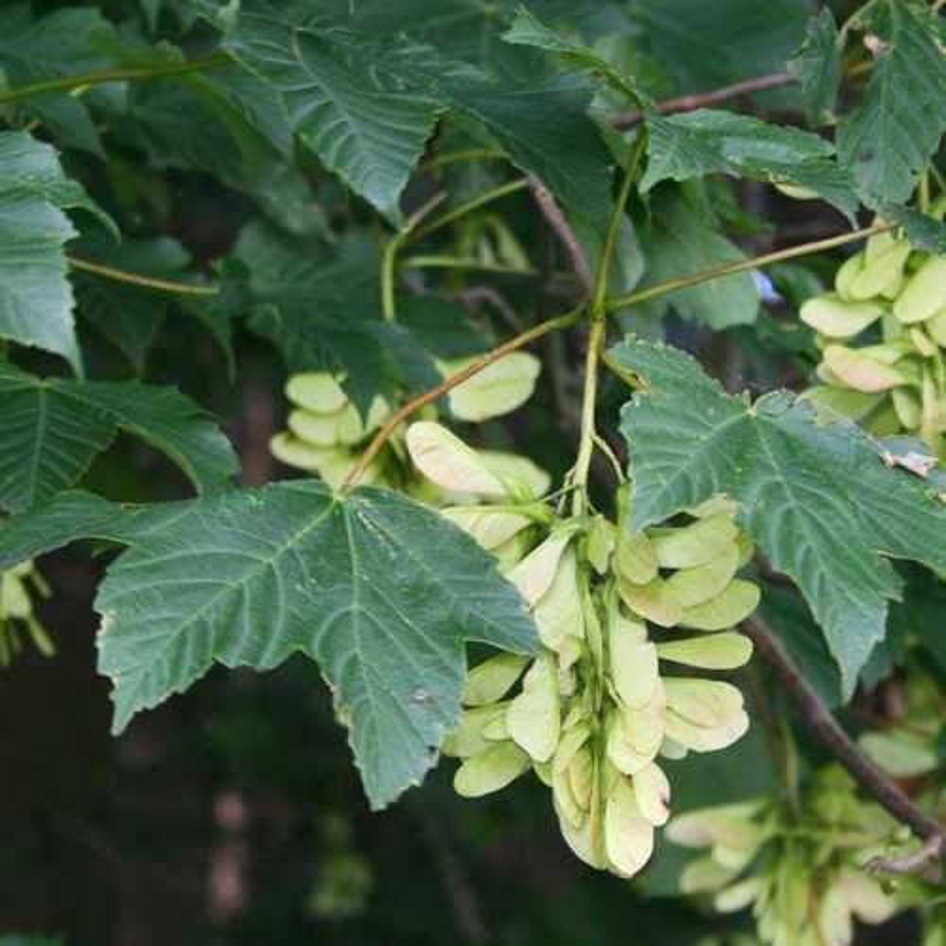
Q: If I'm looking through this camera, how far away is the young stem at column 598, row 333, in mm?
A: 849 millimetres
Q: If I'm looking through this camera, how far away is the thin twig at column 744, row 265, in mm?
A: 869 millimetres
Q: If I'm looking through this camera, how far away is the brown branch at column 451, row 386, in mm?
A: 840 millimetres
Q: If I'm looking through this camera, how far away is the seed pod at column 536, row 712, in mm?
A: 761 millimetres
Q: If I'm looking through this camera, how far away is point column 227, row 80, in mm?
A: 982 millimetres
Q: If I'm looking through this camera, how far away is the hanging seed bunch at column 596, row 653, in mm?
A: 769 millimetres
